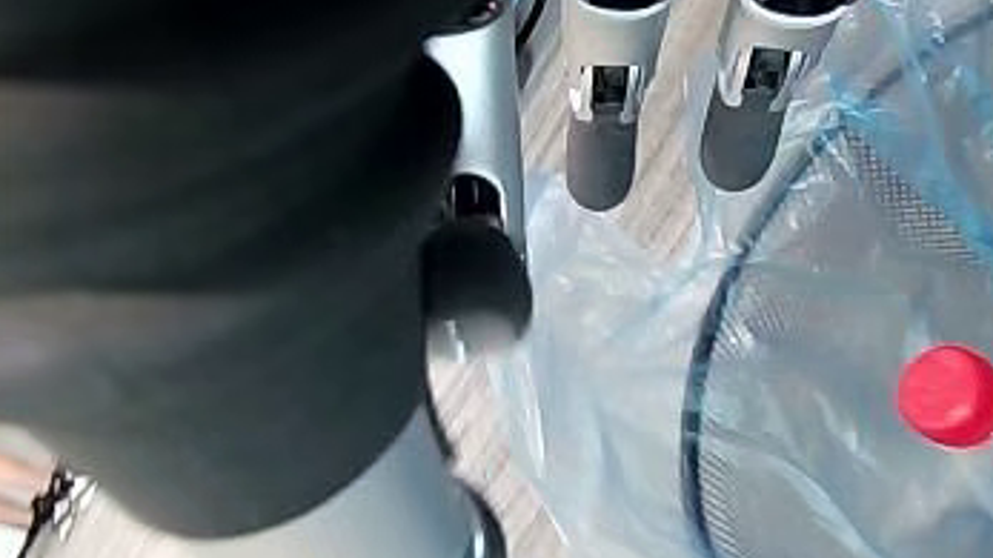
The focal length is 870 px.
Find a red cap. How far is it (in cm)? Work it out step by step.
Pixel: (951, 390)
Edge pixels: (922, 436), (985, 358)
Size in the image = sqrt((985 - 922)**2 + (436 - 358)**2) = 100 px
Physical size ~ 2.9 cm
Distance from the camera = focal length * physical size / size in the image = 870 * 2.9 / 100 = 25.2 cm
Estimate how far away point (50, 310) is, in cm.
6.0
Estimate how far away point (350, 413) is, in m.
0.074
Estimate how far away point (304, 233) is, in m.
0.065
